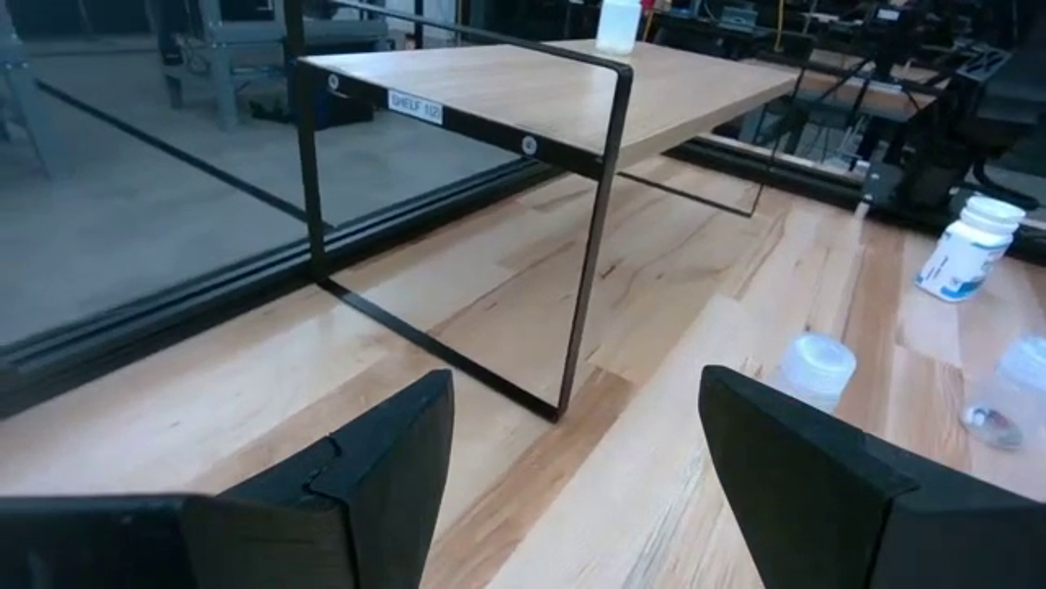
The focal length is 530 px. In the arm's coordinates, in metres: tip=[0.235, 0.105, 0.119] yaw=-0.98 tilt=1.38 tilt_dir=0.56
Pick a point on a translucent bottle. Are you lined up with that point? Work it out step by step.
Translucent bottle: pixel (1004, 414)
Where the gripper would land if lowered straight down: below the picture
Gap right in the picture: about 0.290 m
Gap up in the picture: about 0.149 m
Picture right, in the arm's axes = (cos(yaw), sin(yaw)) = (cos(-0.98), sin(-0.98)) = (0.557, -0.830)
Picture up, in the arm's axes = (-sin(yaw), cos(yaw)) = (0.830, 0.557)
Move = gap right * picture right + gap up * picture up = 0.290 * (0.557, -0.830) + 0.149 * (0.830, 0.557) = (0.285, -0.158) m
Goal = tip + move = (0.235, 0.105) + (0.285, -0.158) = (0.520, -0.053) m
Length of the move = sqrt(0.285^2 + (-0.158)^2) = 0.326 m
Lined up (within 0.02 m)? 0.326 >= 0.02, so no
